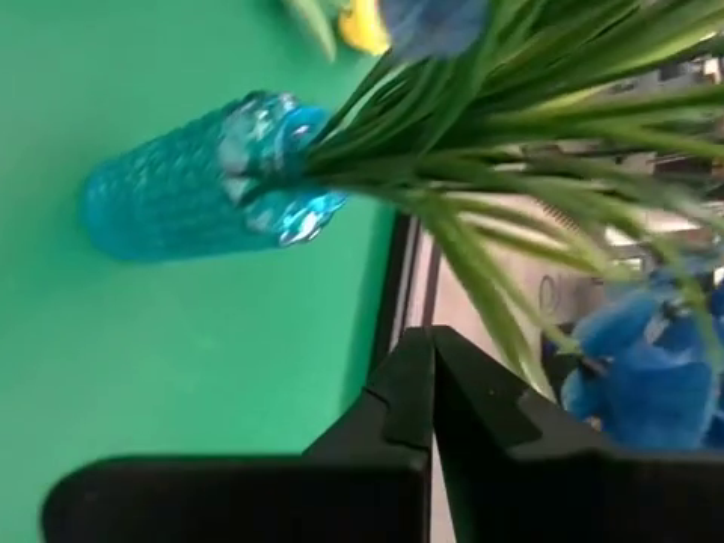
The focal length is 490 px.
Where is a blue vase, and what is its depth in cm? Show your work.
Pixel: (165, 213)
Opposite edges: (194, 121), (224, 253)
Size in the image = sqrt((224 - 194)^2 + (253 - 121)^2) = 135 px
Real size: about 4.8 cm
Distance from the camera = focal length * real size / size in the image = 490 * 4.8 / 135 = 17.4 cm
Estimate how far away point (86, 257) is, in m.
0.229
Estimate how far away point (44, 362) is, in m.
0.214
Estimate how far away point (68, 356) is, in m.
0.222
